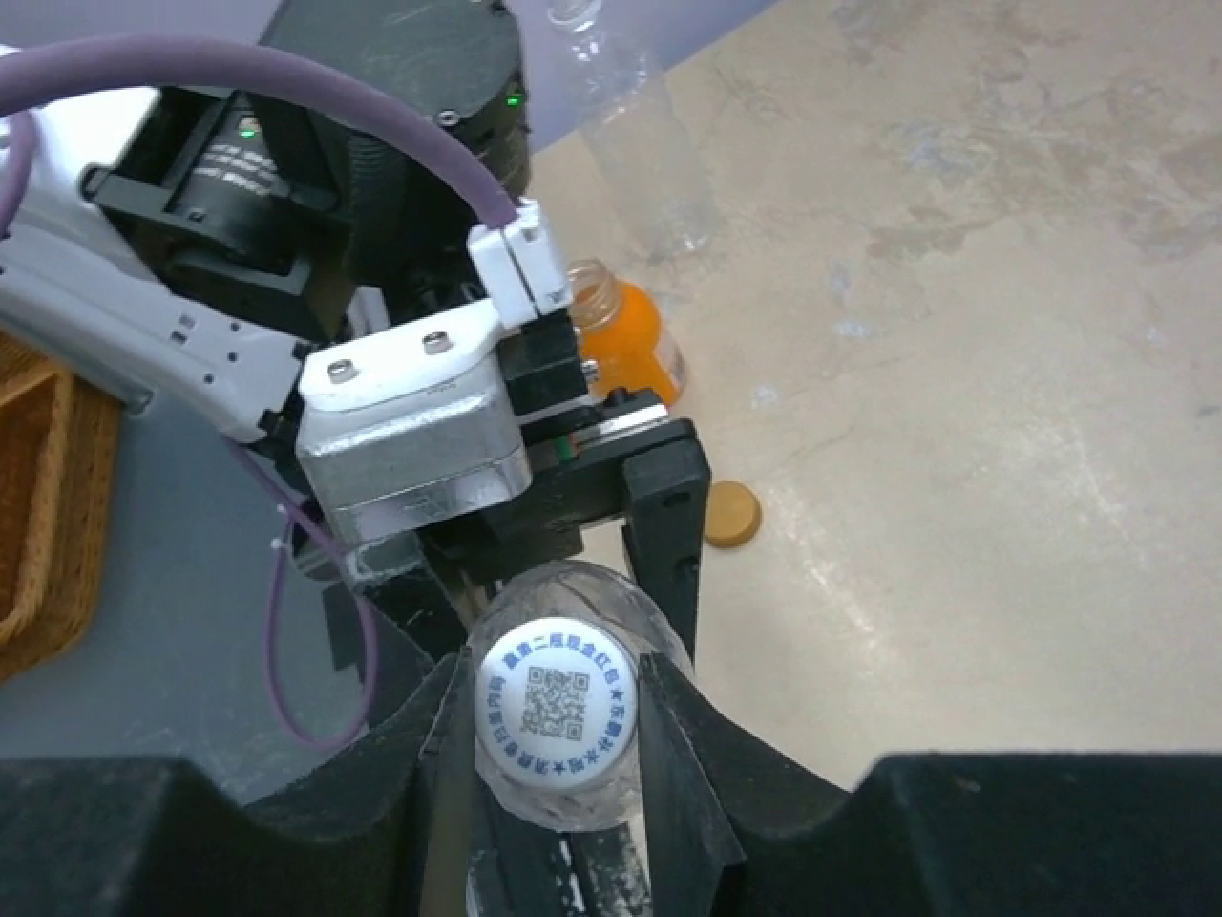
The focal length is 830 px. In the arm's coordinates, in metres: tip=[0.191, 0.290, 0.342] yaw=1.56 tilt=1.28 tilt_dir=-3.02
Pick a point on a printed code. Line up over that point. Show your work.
Printed code: pixel (554, 696)
Going straight down, the gripper lands at: (558, 672)
Error right in the picture ≈ 0.000 m
Error up in the picture ≈ -0.005 m
Picture right, in the arm's axes = (cos(yaw), sin(yaw)) = (cos(1.56), sin(1.56)) = (0.011, 1.000)
Picture up, in the arm's axes = (-sin(yaw), cos(yaw)) = (-1.000, 0.011)
Move = error right * picture right + error up * picture up = 0.000 * (0.011, 1.000) + (-0.005) * (-1.000, 0.011) = (0.005, 0.000) m
Target = tip + move = (0.191, 0.290) + (0.005, 0.000) = (0.196, 0.290) m
Length of the move = sqrt(0.005^2 + 0.000^2) = 0.005 m
Lined up before the move (within 0.02 m)? 0.005 < 0.02, so yes
